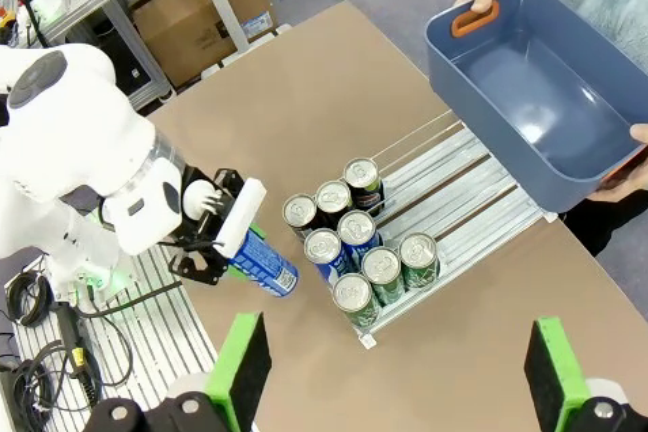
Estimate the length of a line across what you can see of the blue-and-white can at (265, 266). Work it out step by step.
True size ~ 4.6 cm
Opposite edges: (255, 281), (276, 252)
Size in the image = sqrt((276 - 255)**2 + (281 - 252)**2) = 36 px
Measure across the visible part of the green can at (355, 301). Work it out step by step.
True size ~ 4.6 cm
Opposite edges: (344, 312), (370, 288)
Size in the image = sqrt((370 - 344)**2 + (312 - 288)**2) = 35 px
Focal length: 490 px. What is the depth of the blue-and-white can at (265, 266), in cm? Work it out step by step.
Depth = focal length * true size / size in the image = 490 * 4.6 / 36 = 62.6 cm
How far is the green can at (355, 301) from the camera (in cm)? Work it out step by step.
Depth = focal length * true size / size in the image = 490 * 4.6 / 35 = 64.4 cm
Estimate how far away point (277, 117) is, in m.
0.942
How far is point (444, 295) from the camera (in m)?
0.753
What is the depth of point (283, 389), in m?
0.711
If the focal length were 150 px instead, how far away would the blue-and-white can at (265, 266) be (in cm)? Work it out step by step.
Depth = focal length * true size / size in the image = 150 * 4.6 / 36 = 19.2 cm
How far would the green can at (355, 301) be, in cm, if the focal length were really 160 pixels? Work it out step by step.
Depth = focal length * true size / size in the image = 160 * 4.6 / 35 = 21.0 cm
